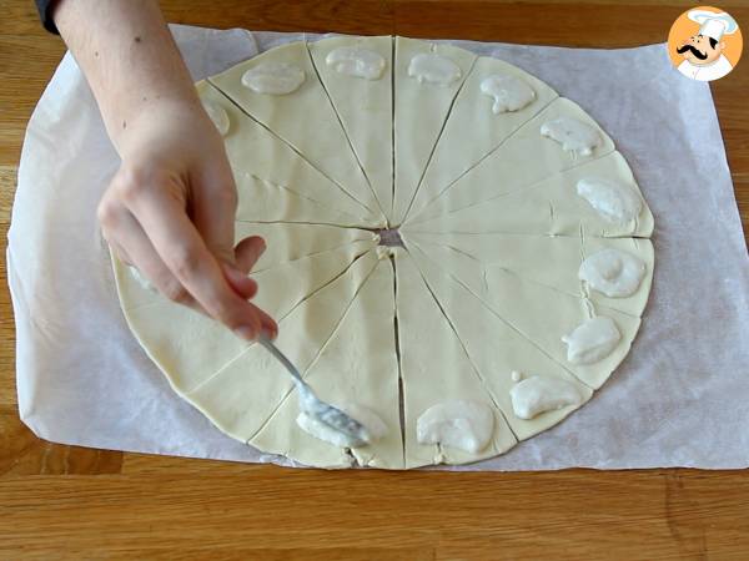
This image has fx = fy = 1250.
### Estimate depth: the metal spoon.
Roughly 67.4 cm from the viewpoint.

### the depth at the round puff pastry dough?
73.9 cm.

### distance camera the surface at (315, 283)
I'd estimate 73.2 cm.

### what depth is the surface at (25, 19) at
The camera is 82.2 cm from the surface at (25, 19).

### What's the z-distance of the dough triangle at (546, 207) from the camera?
77.3 cm or so.

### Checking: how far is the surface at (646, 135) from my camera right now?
Somewhere near 81.6 cm.

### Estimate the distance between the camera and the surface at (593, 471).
Its depth is about 68.0 cm.

